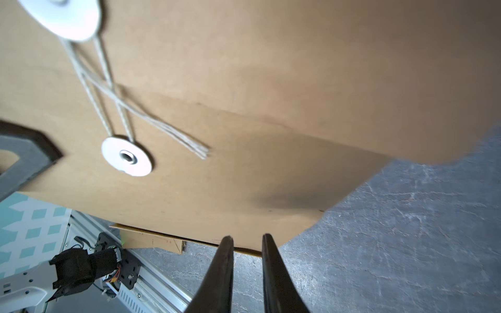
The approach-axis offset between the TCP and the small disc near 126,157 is 1.6 cm.
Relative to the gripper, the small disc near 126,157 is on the left.
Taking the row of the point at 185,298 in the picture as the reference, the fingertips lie above it.
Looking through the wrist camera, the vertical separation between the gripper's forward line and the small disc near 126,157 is 4.5 cm up.
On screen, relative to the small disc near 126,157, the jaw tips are lower.
